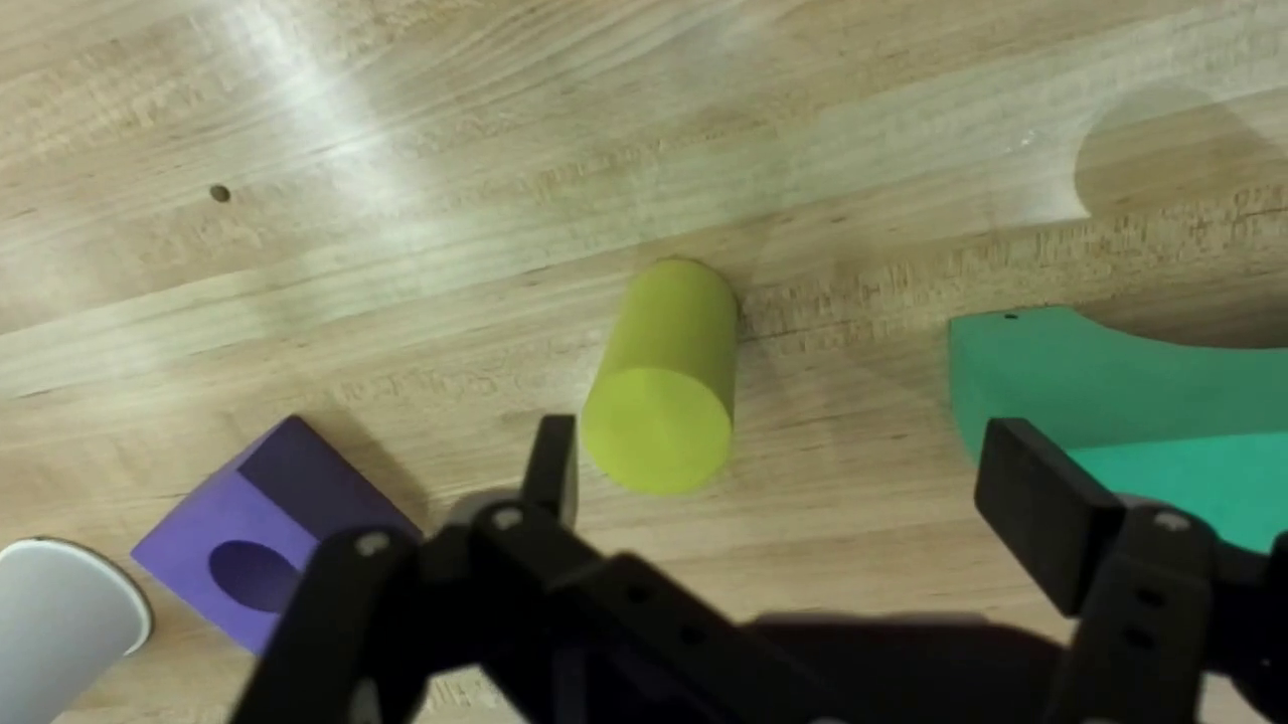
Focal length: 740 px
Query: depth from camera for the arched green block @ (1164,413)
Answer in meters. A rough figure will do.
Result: 0.17 m
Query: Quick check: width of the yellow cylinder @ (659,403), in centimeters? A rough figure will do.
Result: 3 cm
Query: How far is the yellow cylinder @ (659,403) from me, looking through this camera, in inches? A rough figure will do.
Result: 7 in
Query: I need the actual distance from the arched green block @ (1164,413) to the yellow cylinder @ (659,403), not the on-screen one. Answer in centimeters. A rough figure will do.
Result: 12 cm
